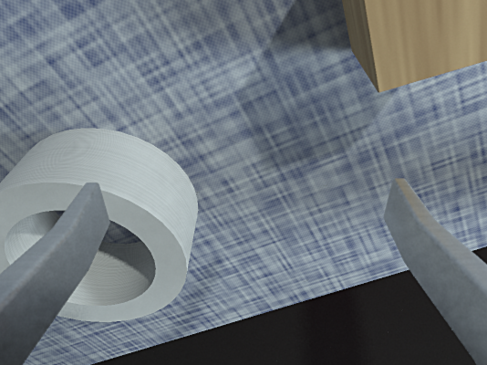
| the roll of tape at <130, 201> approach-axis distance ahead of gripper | 4.1 centimetres |
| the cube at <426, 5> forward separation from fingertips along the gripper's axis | 3.5 centimetres |
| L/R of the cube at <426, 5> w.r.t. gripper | right |
